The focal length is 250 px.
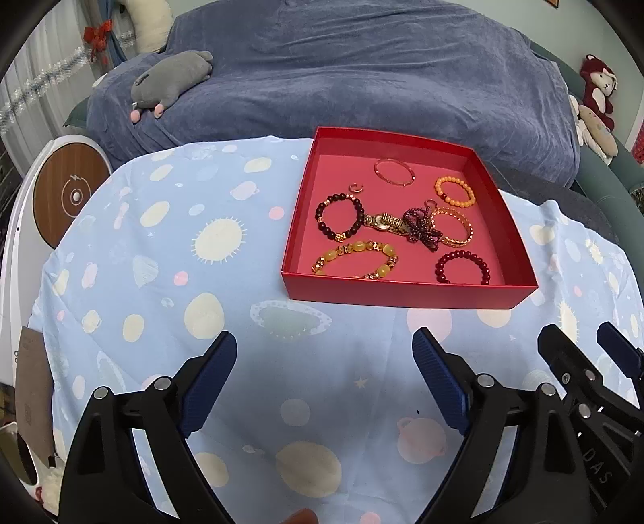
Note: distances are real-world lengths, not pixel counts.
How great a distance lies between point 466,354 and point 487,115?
0.905m

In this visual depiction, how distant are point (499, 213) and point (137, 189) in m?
0.560

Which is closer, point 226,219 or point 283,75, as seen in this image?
point 226,219

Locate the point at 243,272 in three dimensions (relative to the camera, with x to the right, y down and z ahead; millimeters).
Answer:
(-80, 11, 242)

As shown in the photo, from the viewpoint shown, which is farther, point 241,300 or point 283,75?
point 283,75

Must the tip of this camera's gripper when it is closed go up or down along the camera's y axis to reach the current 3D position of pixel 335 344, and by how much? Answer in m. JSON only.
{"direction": "down", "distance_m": 0.035}

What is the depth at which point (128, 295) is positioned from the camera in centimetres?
22.5

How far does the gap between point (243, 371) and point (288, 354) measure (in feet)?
0.140

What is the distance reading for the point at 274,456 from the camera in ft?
0.483

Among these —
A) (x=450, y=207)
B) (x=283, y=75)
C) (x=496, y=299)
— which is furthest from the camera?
(x=283, y=75)

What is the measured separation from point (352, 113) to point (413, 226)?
1.968ft

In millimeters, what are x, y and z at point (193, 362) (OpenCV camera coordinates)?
(-50, 38, 81)

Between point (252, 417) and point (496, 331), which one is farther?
point (496, 331)

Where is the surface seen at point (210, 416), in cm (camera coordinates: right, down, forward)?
(-9.4, 12.9, 16.3)

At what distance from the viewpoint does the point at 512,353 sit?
18.3 cm

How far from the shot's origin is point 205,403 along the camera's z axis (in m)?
0.073

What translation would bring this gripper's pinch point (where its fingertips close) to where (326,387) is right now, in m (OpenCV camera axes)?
(0.003, 0.066, 0.051)

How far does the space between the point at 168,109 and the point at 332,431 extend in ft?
3.569

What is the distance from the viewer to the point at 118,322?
8.10 inches

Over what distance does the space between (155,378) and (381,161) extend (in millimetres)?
393

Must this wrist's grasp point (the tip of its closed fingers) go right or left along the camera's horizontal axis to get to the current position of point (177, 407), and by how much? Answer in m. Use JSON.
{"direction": "left", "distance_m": 0.046}

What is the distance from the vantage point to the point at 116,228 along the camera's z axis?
285 mm

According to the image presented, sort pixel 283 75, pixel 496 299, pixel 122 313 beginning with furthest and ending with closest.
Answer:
pixel 283 75 > pixel 122 313 > pixel 496 299

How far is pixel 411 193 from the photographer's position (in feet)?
0.998

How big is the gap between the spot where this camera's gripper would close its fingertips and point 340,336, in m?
0.082

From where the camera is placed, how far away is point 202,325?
210 millimetres

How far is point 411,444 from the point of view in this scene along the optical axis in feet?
0.491
